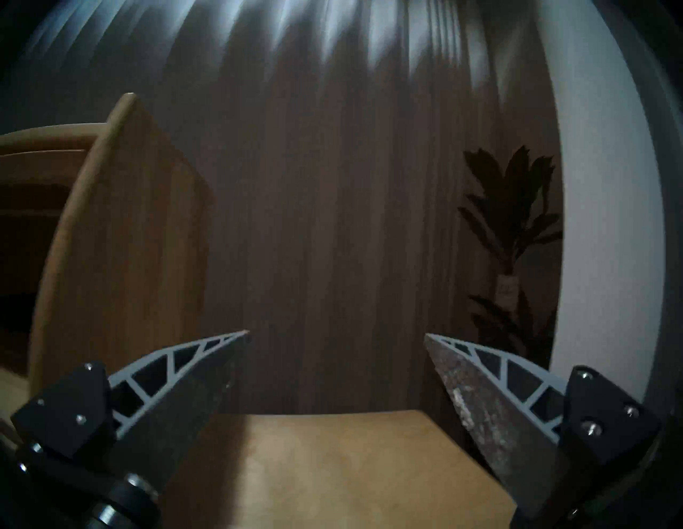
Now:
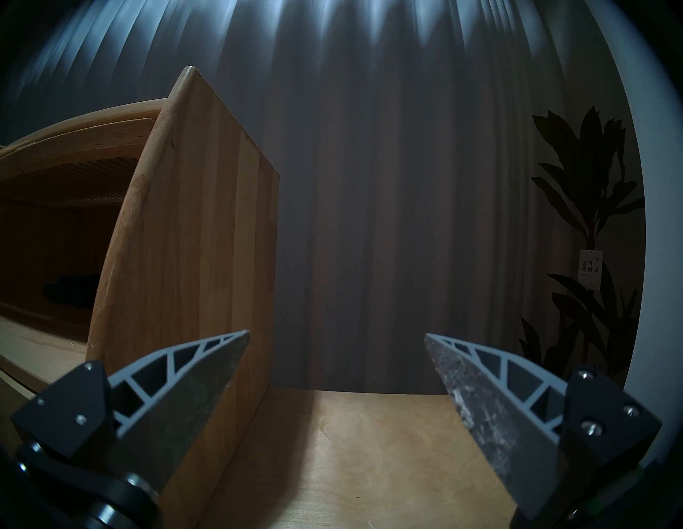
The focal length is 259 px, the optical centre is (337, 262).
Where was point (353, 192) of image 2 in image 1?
[292, 209]
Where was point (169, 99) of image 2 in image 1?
[104, 128]
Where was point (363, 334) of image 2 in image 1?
[296, 352]
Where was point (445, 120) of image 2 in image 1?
[383, 148]
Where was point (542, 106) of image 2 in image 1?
[474, 142]
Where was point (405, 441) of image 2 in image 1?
[335, 463]
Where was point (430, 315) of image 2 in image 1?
[362, 331]
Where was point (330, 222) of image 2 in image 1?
[267, 238]
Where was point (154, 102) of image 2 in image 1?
[87, 126]
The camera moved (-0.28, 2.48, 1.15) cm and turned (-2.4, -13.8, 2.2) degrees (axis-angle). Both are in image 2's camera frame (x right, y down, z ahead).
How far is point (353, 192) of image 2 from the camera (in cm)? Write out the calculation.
Match in image 1: (292, 209)
Lens distortion: small
With the camera's turn undone = (292, 209) rotated by (2.4, 13.8, -2.2) degrees = (353, 199)
Disparity in y = 199 − 192 = 7 px, too small to triangulate
Depth by eye ≈ 97.9 cm
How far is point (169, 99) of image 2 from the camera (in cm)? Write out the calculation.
Match in image 1: (104, 128)
Lens distortion: too large to triangulate
Depth by eye ≈ 16.2 cm
